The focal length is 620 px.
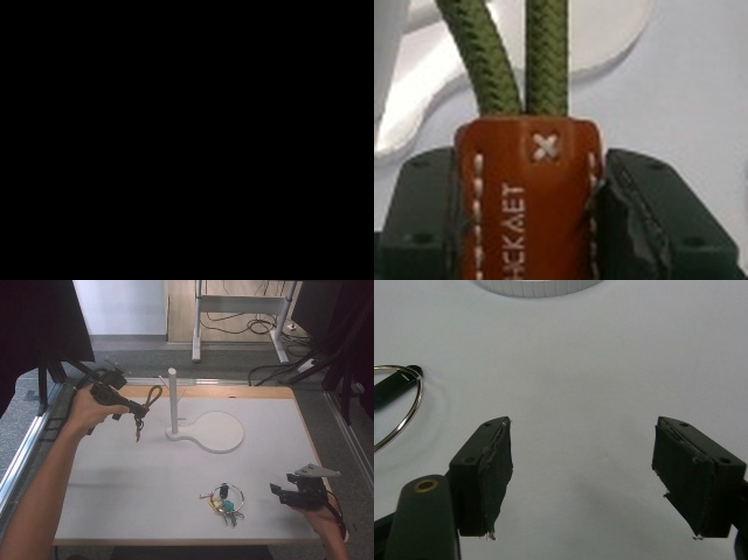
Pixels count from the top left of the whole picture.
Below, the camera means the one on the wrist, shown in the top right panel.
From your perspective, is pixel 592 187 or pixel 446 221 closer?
pixel 446 221

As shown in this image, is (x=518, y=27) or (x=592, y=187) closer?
(x=592, y=187)

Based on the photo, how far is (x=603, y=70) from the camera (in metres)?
0.380

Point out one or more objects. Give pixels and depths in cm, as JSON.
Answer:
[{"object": "keychain", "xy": [529, 238], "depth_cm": 10.1}]

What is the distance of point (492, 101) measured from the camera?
0.348 ft

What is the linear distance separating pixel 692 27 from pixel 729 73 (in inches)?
1.49

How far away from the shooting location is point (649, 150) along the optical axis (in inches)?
14.59

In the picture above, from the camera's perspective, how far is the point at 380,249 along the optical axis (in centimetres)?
7.5

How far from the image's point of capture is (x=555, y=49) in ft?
0.345

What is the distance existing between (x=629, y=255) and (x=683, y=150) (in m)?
0.295

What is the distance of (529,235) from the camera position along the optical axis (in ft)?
0.332

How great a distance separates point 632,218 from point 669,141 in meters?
0.291

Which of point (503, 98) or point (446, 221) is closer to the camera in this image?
point (446, 221)

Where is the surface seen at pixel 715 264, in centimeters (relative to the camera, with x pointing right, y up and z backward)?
(1.9, -1.6, -7.9)

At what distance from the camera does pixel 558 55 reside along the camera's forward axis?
0.105 meters

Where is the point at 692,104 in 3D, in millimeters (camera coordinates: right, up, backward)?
(79, 21, -396)

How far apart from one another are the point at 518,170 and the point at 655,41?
1.040 feet

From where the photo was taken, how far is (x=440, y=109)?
33.2 centimetres
